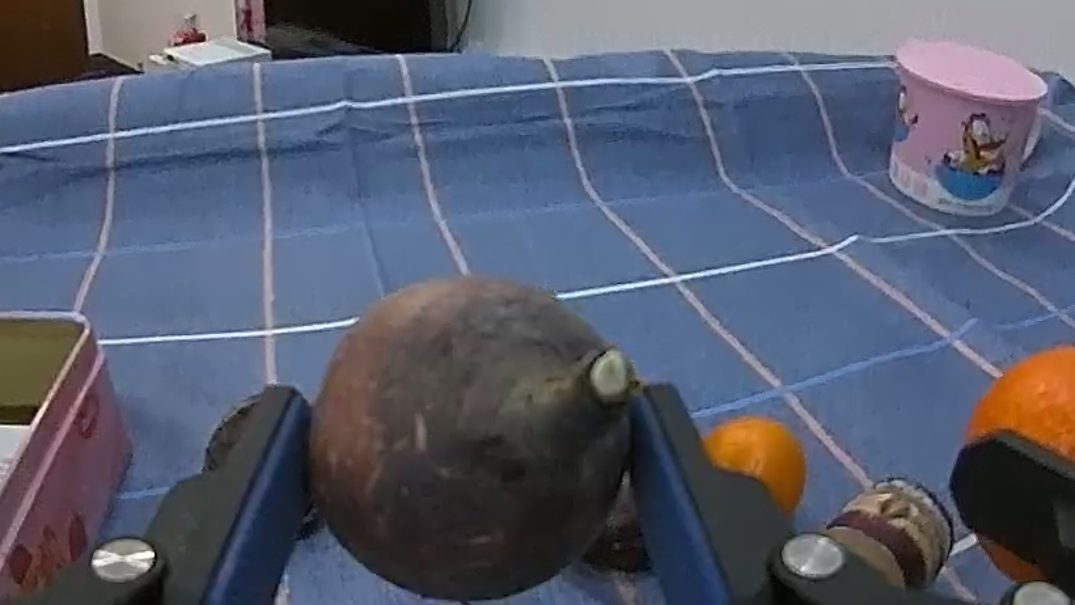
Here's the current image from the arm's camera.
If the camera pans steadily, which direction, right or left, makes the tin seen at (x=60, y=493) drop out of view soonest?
Right
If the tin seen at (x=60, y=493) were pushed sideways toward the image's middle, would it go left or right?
Right
